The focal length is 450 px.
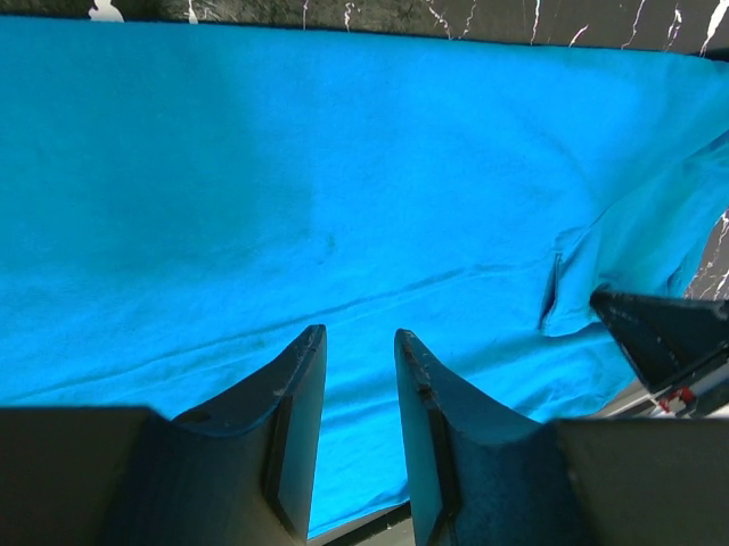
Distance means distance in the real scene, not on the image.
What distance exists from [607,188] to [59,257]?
28.2 centimetres

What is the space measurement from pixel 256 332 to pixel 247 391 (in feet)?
0.388

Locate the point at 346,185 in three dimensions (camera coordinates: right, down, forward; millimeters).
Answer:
(-8, -37, 181)

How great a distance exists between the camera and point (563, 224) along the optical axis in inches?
10.53

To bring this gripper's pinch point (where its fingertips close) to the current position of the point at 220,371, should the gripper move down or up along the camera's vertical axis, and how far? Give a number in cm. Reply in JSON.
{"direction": "down", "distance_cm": 2.4}

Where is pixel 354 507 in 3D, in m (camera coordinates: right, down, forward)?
(-0.009, 0.175, 0.334)

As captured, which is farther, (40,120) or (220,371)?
(220,371)

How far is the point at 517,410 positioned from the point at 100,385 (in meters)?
0.315

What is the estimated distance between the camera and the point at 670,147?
10.95 inches

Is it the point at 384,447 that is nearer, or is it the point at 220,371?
the point at 220,371

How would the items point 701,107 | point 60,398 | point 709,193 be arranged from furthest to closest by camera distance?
1. point 709,193
2. point 701,107
3. point 60,398

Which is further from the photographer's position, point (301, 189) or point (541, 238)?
point (541, 238)

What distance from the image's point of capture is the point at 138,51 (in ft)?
0.412

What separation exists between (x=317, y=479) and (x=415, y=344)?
0.679ft

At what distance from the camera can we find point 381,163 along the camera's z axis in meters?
0.183

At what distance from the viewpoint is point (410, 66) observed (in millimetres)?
167

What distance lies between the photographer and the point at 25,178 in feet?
0.422

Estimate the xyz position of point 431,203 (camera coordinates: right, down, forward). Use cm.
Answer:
(3.0, -3.5, 20.8)

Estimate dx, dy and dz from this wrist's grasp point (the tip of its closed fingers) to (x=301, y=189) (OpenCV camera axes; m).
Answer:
(-0.023, -0.053, 0.023)

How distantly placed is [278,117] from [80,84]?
0.192ft

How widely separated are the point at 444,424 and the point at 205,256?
128mm

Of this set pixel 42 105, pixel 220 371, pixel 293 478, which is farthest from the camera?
pixel 220 371

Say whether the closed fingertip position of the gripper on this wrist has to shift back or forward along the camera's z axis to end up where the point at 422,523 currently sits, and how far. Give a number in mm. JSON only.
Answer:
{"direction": "back", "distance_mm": 73}

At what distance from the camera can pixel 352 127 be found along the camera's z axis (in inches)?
6.65

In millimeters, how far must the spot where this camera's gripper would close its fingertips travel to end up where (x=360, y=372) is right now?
108

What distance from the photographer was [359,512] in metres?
0.341

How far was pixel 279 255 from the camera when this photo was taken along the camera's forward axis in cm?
18.4
